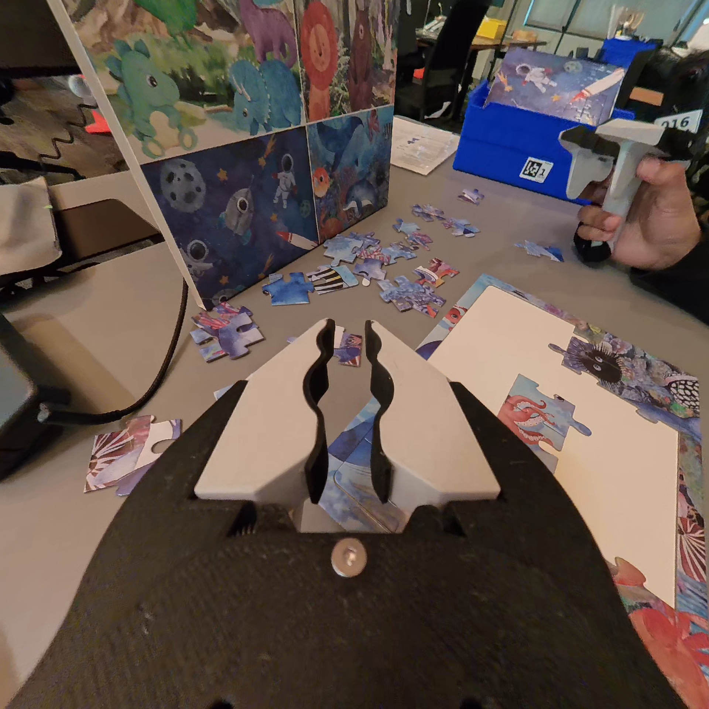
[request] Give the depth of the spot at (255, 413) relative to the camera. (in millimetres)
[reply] Roughly 83 millimetres from the viewpoint.
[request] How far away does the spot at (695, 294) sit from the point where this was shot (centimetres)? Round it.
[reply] Estimated at 32 centimetres.
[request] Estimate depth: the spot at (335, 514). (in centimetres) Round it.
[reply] Its depth is about 17 centimetres.
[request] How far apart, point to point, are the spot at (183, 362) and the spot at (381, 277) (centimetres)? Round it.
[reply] 20 centimetres or so.
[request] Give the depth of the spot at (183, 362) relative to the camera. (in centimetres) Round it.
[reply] Roughly 22 centimetres from the viewpoint.
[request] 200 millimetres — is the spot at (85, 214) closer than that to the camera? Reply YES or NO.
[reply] NO
